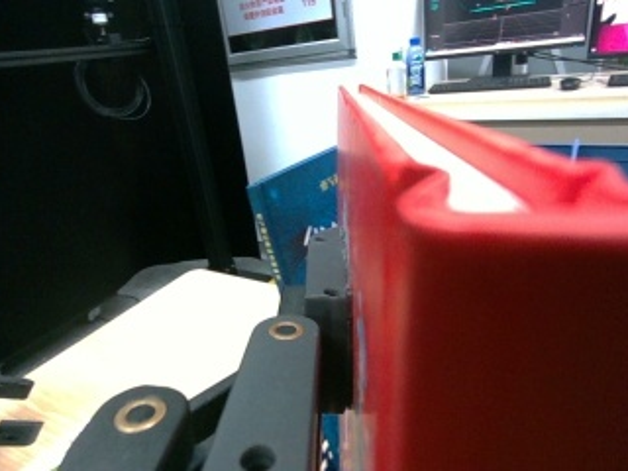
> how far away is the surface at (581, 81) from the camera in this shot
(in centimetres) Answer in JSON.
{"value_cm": 139.7}
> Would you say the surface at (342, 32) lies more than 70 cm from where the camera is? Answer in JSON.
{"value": true}
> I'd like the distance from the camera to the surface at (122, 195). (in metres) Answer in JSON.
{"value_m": 1.726}
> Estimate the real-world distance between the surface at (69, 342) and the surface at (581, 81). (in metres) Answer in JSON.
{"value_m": 2.106}
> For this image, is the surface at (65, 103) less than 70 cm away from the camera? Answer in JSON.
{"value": false}
